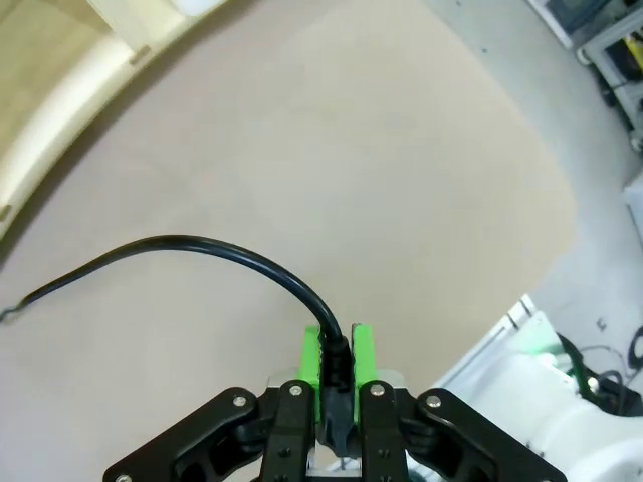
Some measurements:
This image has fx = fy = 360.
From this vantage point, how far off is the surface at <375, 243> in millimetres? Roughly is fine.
323
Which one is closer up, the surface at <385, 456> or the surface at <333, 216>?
surface at <385, 456>
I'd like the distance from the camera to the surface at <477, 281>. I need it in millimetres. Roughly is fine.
330
